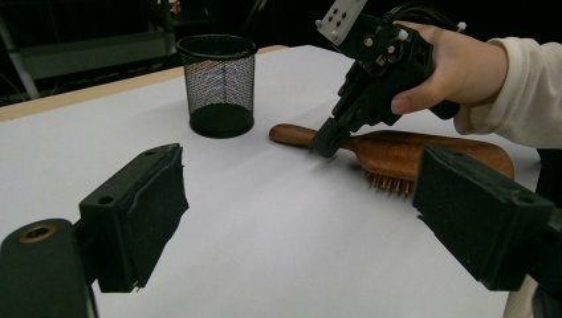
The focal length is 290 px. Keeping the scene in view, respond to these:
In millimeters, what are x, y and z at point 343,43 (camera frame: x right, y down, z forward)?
(53, -94, 232)

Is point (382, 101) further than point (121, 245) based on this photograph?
Yes

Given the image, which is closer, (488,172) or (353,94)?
(488,172)

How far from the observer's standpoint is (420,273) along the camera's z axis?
21.5 centimetres

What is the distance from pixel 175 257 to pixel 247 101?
0.19m

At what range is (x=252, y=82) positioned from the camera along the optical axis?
0.33 m

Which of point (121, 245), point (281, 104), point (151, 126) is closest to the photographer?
point (121, 245)

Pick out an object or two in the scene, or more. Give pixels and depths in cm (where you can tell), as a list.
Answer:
- brush (410, 150): 27.9 cm
- mesh cup (219, 82)

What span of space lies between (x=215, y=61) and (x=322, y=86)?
25.5 cm

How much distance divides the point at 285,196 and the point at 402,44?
0.16 m

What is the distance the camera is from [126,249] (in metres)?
0.07

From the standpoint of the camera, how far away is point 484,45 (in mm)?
252

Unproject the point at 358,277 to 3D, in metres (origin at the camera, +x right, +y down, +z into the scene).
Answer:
(0.058, 0.087, 0.209)

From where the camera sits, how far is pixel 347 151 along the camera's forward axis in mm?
342

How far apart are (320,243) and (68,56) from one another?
1679 mm

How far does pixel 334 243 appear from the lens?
0.763ft

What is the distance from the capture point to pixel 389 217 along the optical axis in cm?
25.9

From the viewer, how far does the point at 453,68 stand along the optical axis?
0.24 metres
